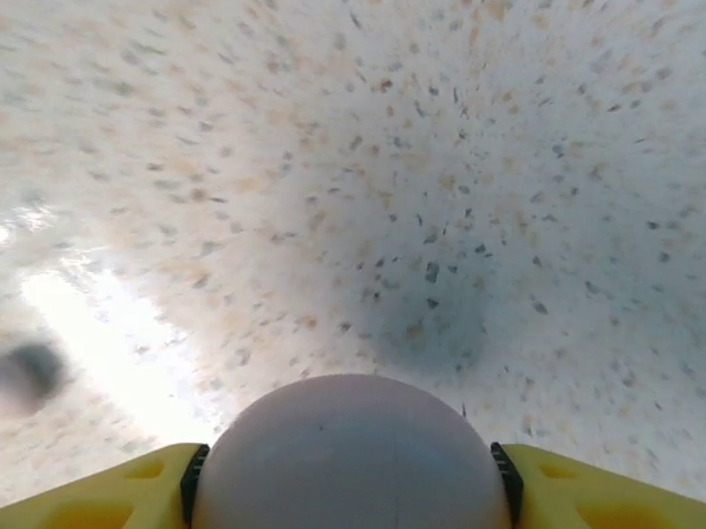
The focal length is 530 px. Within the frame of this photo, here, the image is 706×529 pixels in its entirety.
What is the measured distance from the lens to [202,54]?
0.389 ft

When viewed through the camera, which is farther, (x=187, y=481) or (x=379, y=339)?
(x=379, y=339)

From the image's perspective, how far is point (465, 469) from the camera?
0.07 meters

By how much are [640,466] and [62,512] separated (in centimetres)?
13.6

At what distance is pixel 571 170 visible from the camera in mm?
123

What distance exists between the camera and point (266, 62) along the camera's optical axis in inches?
4.67

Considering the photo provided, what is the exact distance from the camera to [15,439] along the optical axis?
14.0 centimetres

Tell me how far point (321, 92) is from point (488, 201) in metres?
0.05

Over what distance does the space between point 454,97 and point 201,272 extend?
7.3cm

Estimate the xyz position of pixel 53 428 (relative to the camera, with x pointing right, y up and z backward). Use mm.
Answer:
(-81, -44, -139)

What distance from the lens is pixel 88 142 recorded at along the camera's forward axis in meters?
0.12

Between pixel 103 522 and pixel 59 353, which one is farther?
pixel 59 353

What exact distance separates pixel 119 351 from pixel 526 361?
10.4 centimetres

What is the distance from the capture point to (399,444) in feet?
0.24

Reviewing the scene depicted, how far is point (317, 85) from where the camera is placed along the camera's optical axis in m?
0.12

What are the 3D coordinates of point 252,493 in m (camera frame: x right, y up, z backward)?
(-0.014, -0.031, -0.070)

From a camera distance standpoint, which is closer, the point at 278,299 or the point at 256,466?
the point at 256,466

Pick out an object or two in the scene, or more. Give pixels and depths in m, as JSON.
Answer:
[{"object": "blurred bench", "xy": [518, 152], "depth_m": 0.122}]
